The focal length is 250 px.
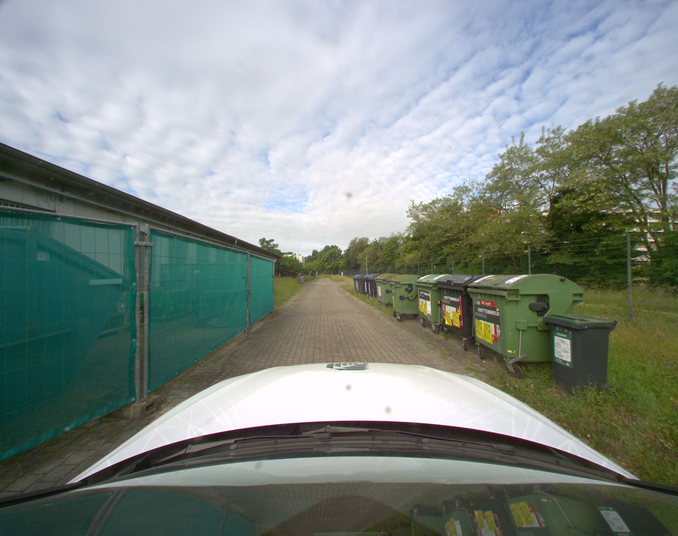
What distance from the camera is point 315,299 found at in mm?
15484

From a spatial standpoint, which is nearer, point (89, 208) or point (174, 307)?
point (174, 307)

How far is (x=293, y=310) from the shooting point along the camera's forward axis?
411 inches

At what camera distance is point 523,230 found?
23.9 metres

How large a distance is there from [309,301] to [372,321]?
672 centimetres

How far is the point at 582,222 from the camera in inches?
771

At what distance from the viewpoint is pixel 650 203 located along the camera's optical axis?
1504 centimetres

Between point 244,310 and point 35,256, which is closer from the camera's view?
point 35,256

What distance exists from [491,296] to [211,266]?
453 centimetres

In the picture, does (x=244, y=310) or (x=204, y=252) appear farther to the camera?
(x=244, y=310)

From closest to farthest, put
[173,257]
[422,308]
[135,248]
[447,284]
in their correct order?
[135,248]
[173,257]
[447,284]
[422,308]

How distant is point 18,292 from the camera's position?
193 centimetres

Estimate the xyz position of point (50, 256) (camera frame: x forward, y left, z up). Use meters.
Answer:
(2.08, 2.41, 0.08)

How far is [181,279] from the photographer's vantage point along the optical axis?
11.2 feet

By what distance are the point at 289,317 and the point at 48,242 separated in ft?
22.0

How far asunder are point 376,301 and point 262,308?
630cm

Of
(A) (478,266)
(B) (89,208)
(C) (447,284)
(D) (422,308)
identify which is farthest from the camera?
(A) (478,266)

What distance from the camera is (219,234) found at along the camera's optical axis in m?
15.7

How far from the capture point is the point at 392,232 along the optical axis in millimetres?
71911

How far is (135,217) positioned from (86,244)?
28.0 ft

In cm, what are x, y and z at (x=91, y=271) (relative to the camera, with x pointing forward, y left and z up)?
(233, 232, -5)

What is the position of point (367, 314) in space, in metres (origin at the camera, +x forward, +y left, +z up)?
(9.24, -0.87, -1.71)

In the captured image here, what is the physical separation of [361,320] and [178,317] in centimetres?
536
